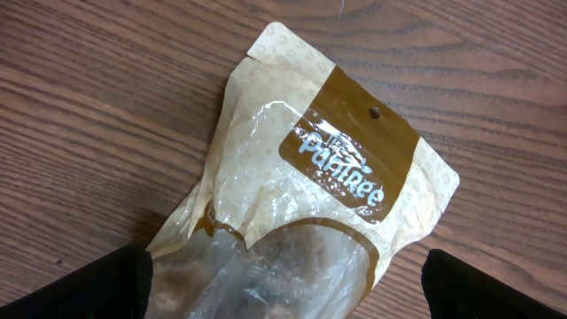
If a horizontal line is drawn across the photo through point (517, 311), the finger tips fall above it.
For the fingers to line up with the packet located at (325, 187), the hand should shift 22 millimeters right.
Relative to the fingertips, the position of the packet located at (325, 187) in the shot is higher.
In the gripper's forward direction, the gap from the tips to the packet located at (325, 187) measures 60 millimeters.
